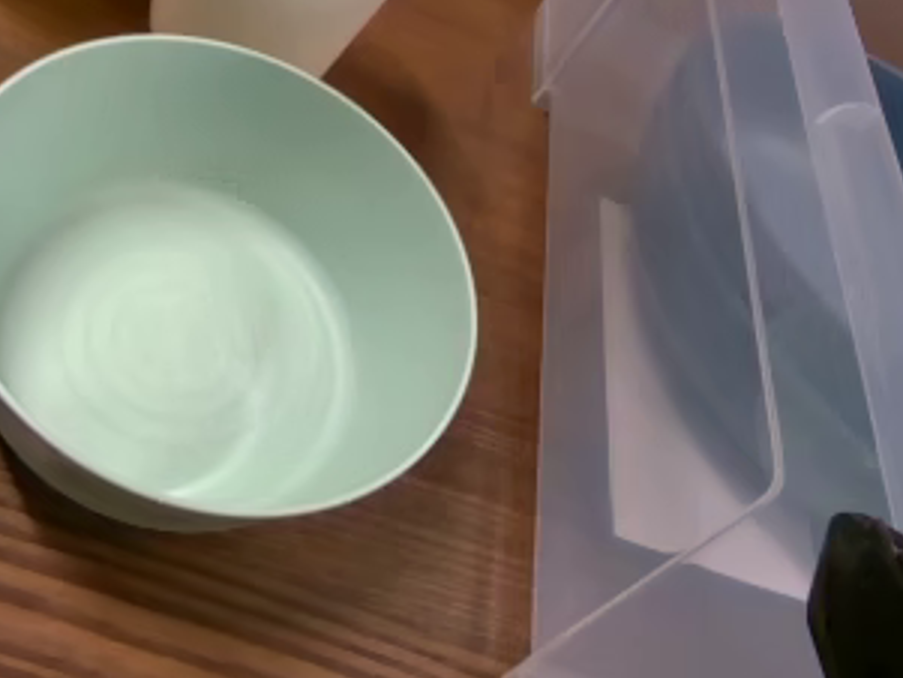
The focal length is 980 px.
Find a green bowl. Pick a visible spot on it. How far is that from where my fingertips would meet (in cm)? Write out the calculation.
Where the fingertips would meet: pixel (348, 563), depth ~ 9.5 cm
Green bowl: pixel (208, 271), depth ~ 25.3 cm
Ahead = object depth - fingertip depth = 25.3 - 9.5 = 15.8 cm
Right of the fingertips ~ -3.8 cm
Down from the fingertips ~ -2.0 cm
Straight-line distance = sqrt(ahead**2 + right**2 + down**2) = sqrt(15.8**2 + (-3.8)**2 + (-2.0)**2) = 16.4 cm
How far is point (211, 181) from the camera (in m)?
0.263
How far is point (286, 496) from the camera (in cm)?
22.3
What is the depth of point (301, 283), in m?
0.261
